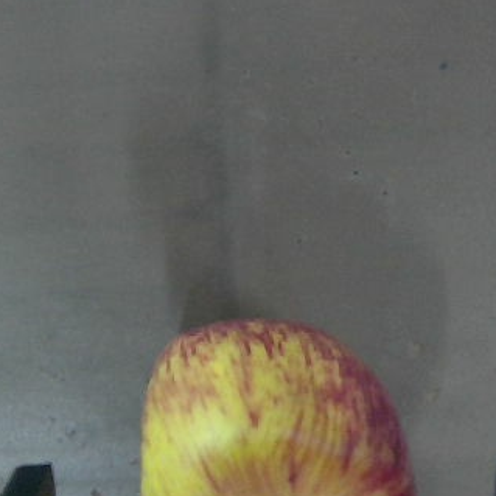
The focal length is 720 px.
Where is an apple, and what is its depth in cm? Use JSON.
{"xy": [279, 484], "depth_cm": 13.4}
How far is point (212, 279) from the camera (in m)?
0.193
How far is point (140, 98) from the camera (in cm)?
18.9
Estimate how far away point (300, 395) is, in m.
0.140
